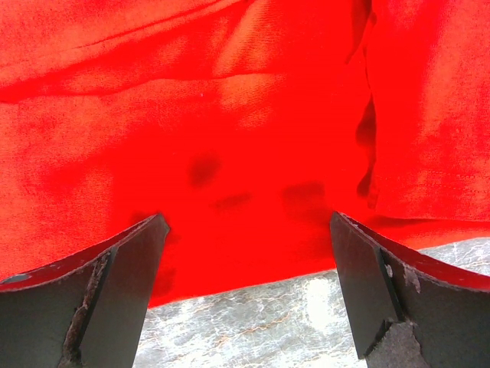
How much space is there between your fingertips and the red fabric at (242, 119) in centimeters?
5.0 centimetres.
